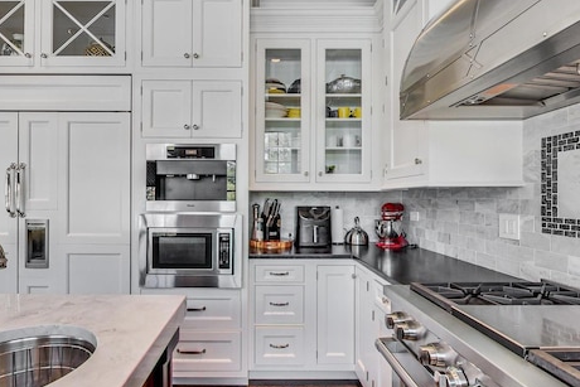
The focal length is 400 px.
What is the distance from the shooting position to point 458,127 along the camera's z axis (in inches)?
73.2

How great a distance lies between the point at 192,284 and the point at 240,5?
1811 millimetres

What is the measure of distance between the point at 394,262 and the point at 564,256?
0.84m

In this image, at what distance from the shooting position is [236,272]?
2520 millimetres

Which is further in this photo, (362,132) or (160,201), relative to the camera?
(362,132)

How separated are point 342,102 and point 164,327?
2357 mm

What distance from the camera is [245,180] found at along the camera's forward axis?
2.54 meters

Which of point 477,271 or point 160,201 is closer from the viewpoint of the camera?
point 477,271

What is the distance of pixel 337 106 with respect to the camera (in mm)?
3083

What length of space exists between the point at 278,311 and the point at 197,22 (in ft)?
6.44

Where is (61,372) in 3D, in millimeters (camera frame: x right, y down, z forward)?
(-655, 512, 1080)

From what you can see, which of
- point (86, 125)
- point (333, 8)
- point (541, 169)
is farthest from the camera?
point (333, 8)

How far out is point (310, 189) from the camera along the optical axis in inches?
119

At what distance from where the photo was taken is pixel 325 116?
3.04 meters

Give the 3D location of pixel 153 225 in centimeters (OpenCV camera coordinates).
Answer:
(-87, 20, 245)

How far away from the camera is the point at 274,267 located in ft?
8.67

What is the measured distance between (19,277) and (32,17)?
1666 mm

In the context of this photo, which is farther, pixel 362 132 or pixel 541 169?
pixel 362 132

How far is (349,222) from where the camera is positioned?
3306mm

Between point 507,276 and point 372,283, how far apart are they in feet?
2.13

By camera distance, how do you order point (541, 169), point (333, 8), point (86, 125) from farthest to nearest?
1. point (333, 8)
2. point (86, 125)
3. point (541, 169)

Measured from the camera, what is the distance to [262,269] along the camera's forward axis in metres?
2.64

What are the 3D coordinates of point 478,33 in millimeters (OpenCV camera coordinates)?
(499, -427, 1112)
